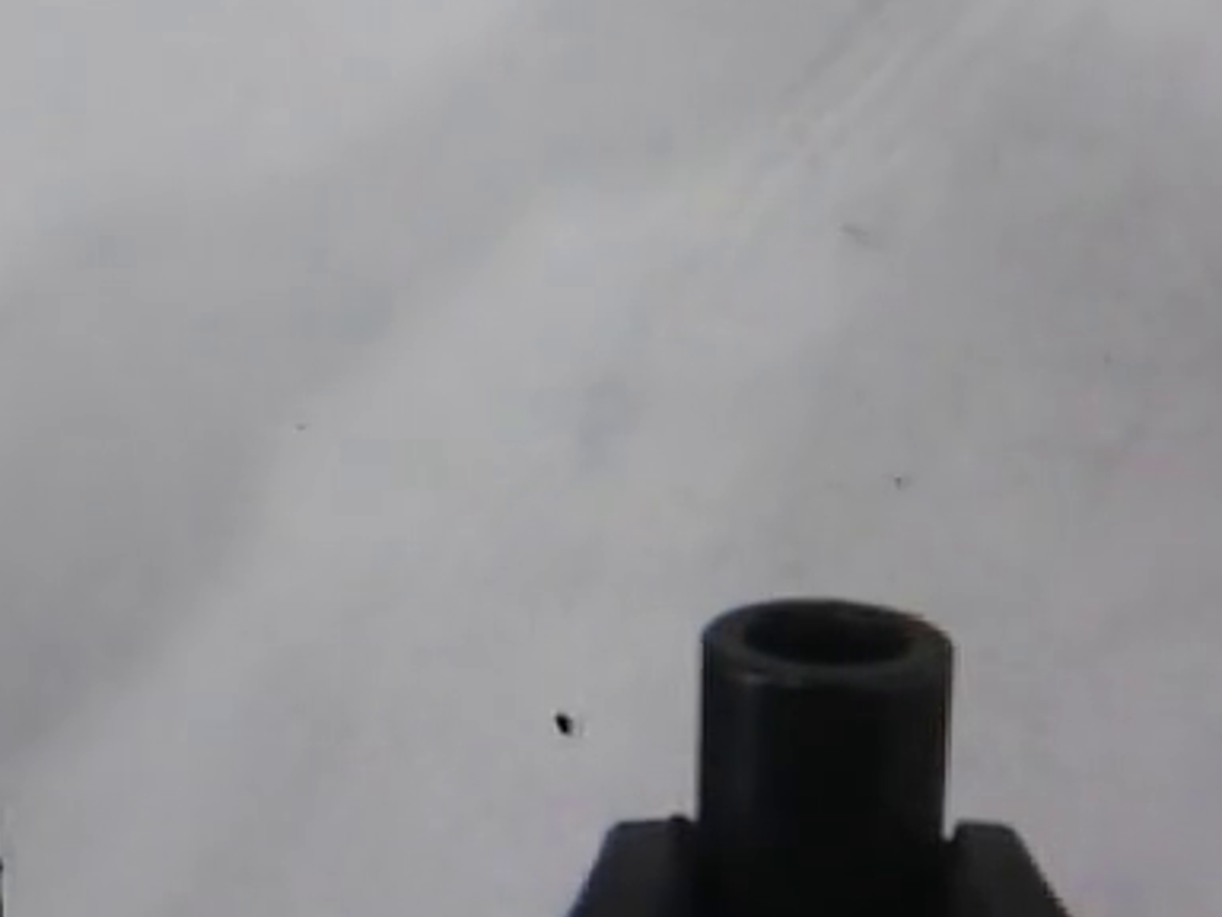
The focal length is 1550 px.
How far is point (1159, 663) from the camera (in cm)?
19.8
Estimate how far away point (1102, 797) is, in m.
0.197
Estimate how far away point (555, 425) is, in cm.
26.0
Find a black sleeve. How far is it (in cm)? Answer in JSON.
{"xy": [825, 788], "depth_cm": 10.5}
